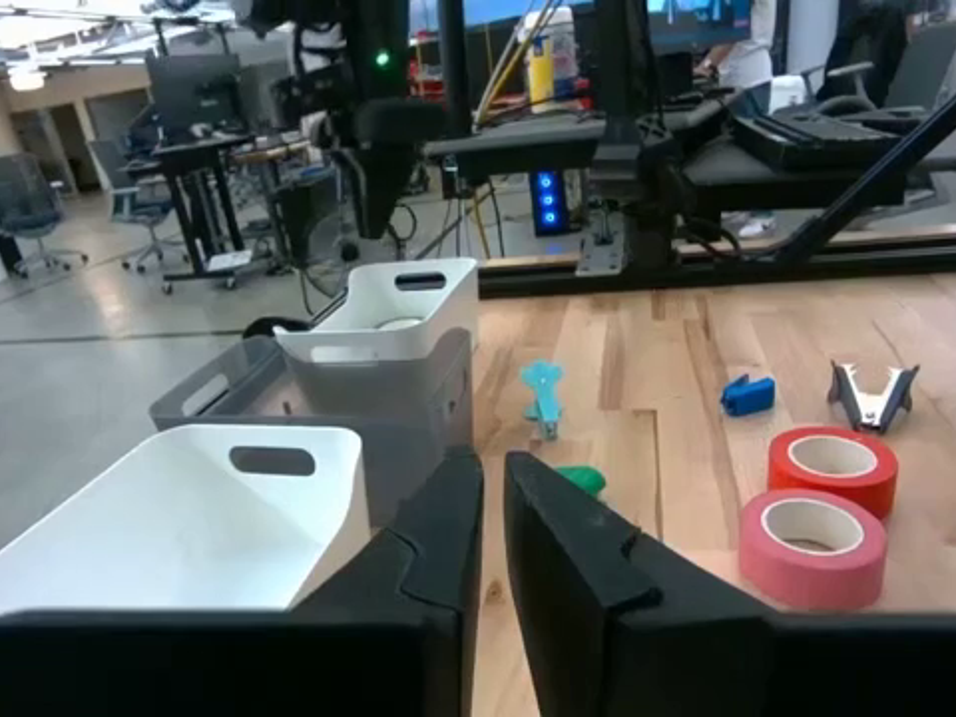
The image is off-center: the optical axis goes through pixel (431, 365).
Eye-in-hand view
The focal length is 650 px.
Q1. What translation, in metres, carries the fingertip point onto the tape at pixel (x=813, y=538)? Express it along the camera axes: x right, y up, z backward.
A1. (0.185, -0.070, -0.217)

